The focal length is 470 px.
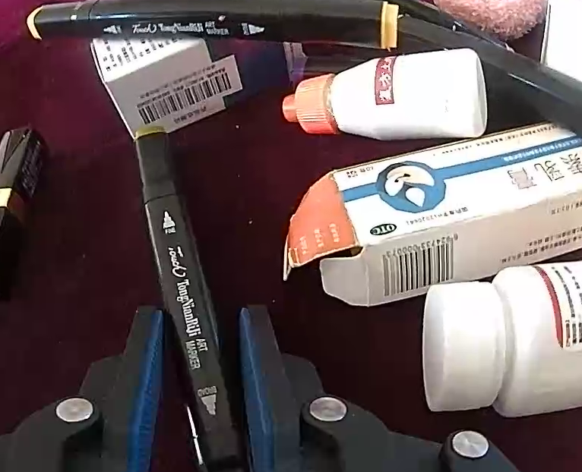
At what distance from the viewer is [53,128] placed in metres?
0.19

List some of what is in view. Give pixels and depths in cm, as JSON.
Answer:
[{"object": "pill bottle", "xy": [545, 337], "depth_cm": 8.7}, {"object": "lipstick", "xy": [2, 214], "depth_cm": 14.6}, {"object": "black marker", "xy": [179, 268], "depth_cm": 12.6}, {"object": "glue bottle", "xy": [391, 95], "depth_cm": 13.9}, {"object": "orange carton", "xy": [491, 214], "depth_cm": 12.0}]

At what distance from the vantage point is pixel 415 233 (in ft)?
0.39

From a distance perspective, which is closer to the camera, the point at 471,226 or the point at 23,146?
the point at 471,226

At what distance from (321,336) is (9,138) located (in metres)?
0.15

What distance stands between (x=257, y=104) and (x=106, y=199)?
69 mm

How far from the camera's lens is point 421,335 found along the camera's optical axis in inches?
4.87

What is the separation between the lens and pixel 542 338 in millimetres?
87

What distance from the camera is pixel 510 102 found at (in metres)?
0.13

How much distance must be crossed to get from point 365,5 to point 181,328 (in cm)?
11.2

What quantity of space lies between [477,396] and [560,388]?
0.77 inches

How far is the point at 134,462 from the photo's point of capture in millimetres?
67

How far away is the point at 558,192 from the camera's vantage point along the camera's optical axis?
121 millimetres

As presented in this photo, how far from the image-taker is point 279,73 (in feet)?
0.57

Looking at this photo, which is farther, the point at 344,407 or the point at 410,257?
the point at 410,257

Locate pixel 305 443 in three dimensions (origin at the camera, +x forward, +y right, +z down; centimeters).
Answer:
(7.6, 0.4, 3.6)

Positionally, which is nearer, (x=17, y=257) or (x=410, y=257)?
(x=410, y=257)

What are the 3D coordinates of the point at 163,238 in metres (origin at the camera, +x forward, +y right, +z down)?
(0.132, -0.036, 0.001)
